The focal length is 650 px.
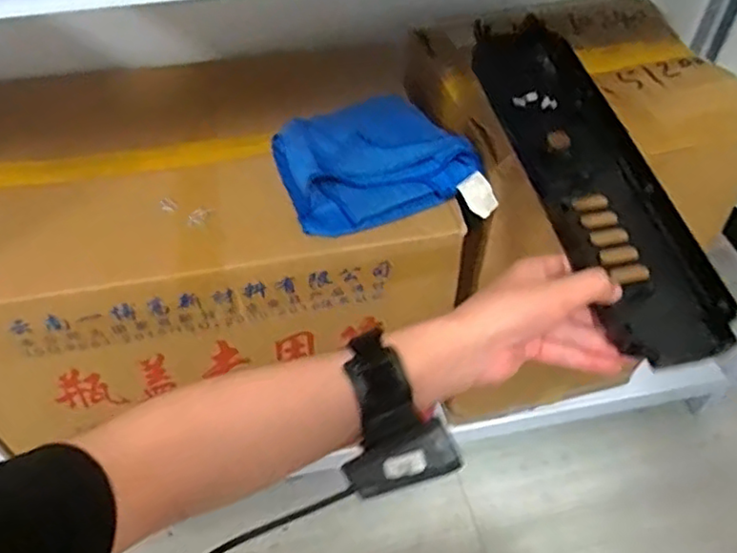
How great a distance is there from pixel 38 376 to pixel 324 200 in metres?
0.368

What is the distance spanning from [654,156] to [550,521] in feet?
2.262

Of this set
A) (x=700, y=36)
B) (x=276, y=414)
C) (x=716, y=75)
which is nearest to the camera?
(x=276, y=414)

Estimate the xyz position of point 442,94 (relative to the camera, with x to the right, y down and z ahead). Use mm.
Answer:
(87, -214, 772)

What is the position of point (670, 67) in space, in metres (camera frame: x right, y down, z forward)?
(0.349, -0.242, 0.767)

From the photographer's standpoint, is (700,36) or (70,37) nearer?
(70,37)

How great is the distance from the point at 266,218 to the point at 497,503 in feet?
2.302

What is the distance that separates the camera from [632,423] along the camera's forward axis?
4.116ft

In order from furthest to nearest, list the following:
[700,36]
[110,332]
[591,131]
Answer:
1. [700,36]
2. [110,332]
3. [591,131]

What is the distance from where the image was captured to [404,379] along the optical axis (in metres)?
0.406

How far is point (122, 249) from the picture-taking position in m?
0.672

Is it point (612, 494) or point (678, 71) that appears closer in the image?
point (678, 71)

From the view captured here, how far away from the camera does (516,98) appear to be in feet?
1.996

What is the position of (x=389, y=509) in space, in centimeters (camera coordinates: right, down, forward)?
(3.7, 41.3, 116.0)

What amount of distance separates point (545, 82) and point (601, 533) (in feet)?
2.699

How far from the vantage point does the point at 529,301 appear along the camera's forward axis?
42.4cm

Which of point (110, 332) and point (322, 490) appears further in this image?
point (322, 490)

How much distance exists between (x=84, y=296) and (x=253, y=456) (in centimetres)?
35.2

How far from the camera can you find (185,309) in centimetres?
68.7

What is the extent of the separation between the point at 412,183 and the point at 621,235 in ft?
0.801

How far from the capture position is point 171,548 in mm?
1058

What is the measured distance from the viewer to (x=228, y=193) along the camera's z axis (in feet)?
2.420

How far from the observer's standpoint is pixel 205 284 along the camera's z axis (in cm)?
66.6
